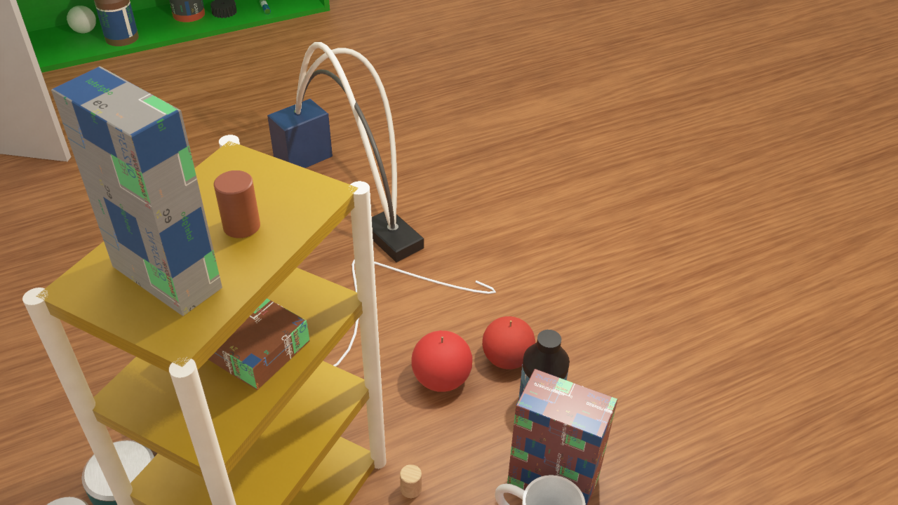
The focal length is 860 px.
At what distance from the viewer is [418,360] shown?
3.749 feet

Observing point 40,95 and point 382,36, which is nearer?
point 40,95

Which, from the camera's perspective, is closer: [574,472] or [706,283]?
[574,472]

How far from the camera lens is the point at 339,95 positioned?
1711mm

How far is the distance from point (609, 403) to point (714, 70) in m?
1.067

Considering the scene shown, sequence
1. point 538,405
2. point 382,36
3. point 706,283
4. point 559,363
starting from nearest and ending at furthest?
point 538,405, point 559,363, point 706,283, point 382,36

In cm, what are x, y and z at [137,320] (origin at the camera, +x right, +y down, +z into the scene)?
(-24.1, 5.3, 66.8)

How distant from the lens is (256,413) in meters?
0.780

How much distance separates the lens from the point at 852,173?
1.551 m

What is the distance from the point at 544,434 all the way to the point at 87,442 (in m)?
0.590

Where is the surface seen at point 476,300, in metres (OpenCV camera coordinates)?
(0.042, 0.073, 1.306)

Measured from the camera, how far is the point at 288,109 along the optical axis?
4.928 feet

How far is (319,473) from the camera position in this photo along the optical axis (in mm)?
1063

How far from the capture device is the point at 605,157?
157.5cm

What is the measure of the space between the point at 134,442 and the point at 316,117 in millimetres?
648

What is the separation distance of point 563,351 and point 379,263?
38.2 cm

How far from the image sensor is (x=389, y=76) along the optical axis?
1767 millimetres
